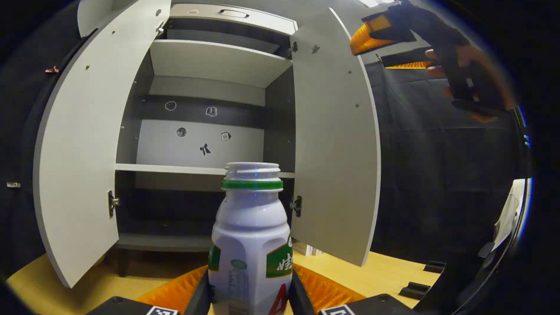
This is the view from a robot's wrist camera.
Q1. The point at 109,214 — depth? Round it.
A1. 25 centimeters.

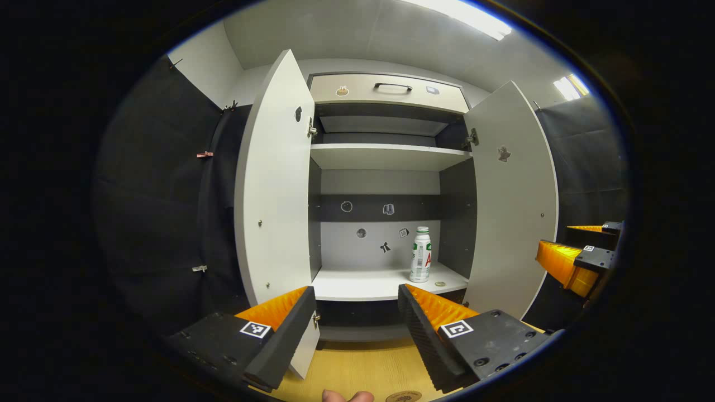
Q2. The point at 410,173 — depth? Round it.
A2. 72 centimeters.

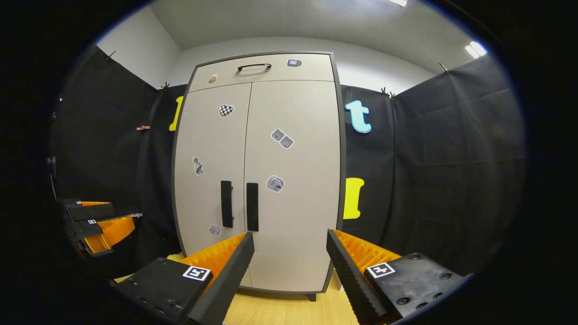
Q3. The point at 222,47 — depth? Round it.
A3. 137 centimeters.

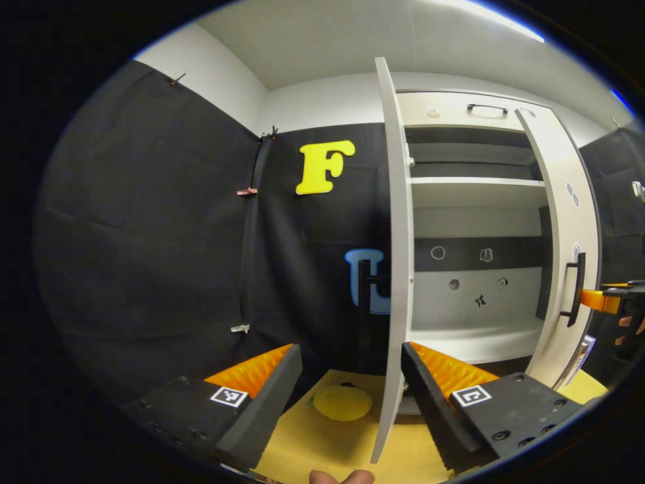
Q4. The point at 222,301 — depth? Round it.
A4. 81 centimeters.

